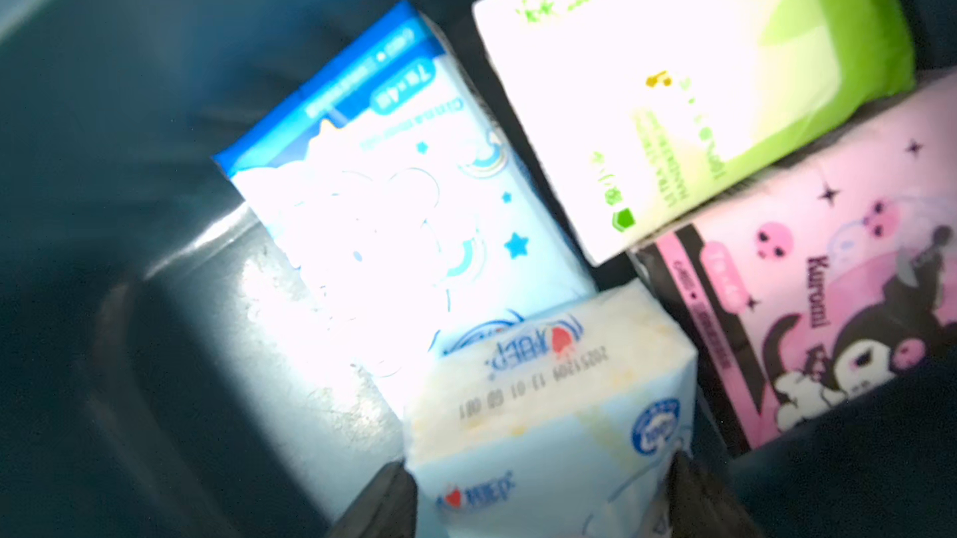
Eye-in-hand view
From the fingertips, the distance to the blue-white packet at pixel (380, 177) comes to 67 mm.
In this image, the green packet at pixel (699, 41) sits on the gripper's right.
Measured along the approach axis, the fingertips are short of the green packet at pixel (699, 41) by 22 mm.
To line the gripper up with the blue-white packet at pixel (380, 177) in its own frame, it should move 33 mm to the left and 55 mm up.
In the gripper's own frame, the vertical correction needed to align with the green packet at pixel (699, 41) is 79 mm up.
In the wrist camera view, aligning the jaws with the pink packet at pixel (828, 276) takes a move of 56 mm to the right and 40 mm up.
